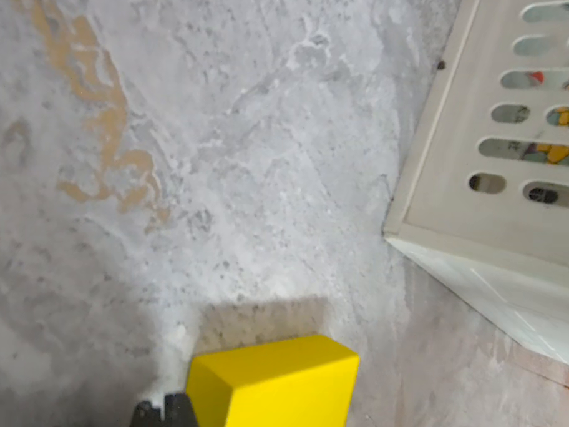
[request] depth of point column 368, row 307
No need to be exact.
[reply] 18 centimetres
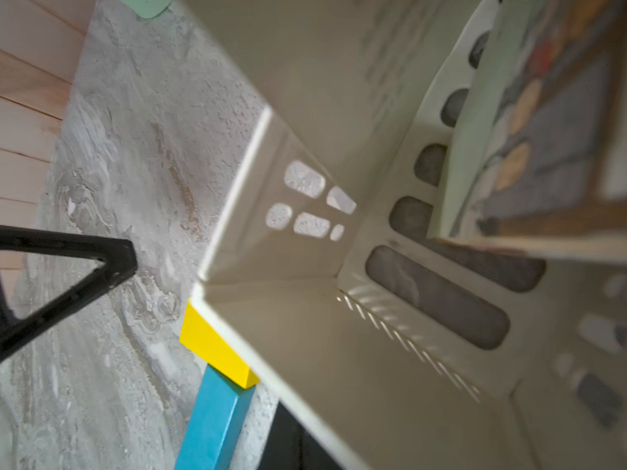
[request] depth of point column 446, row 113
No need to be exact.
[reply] 13 centimetres
